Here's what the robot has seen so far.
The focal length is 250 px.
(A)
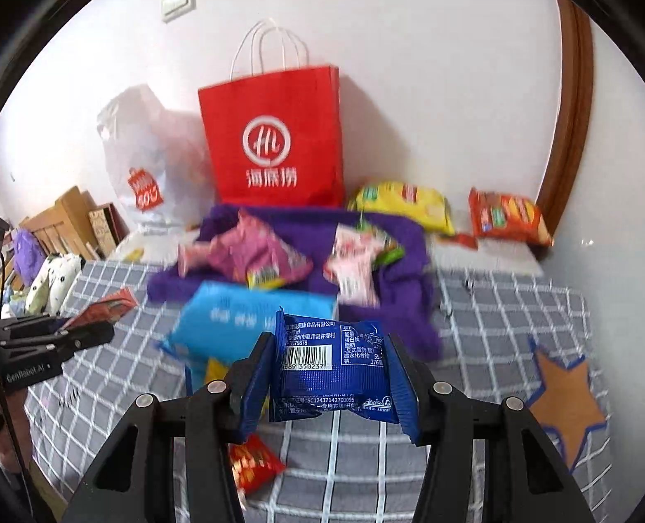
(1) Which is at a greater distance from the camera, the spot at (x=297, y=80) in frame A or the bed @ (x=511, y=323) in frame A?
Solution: spot at (x=297, y=80) in frame A
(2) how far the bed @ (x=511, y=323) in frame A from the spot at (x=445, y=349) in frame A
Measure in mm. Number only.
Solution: 111
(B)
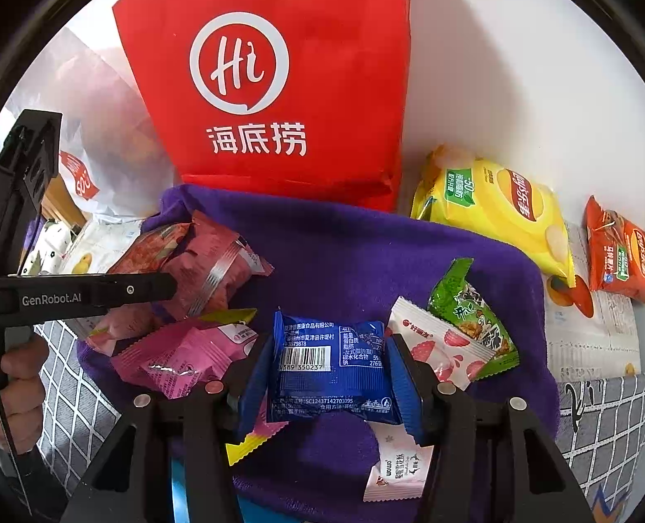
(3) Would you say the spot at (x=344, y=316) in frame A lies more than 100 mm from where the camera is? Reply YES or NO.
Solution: YES.
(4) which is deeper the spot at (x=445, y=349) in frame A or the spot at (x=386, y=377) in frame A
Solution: spot at (x=445, y=349) in frame A
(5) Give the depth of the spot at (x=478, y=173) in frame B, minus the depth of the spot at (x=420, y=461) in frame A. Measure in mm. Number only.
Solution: 39
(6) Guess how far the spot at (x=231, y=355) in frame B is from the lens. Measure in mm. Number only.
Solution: 111
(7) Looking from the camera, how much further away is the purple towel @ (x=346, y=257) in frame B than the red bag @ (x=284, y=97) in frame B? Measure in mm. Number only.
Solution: 58
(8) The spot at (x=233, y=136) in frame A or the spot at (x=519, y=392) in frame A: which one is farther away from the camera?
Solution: spot at (x=233, y=136) in frame A
